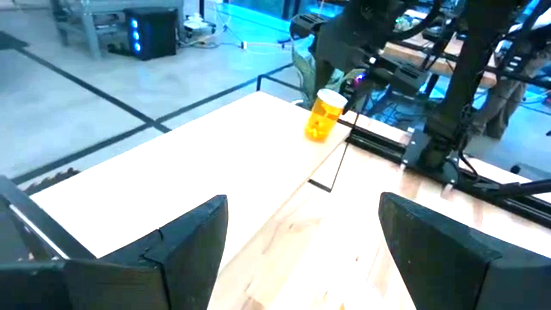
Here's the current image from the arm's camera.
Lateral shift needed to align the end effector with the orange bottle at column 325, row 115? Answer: 5.5 centimetres to the right
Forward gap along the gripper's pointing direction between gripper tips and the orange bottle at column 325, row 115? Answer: Approximately 29.8 centimetres
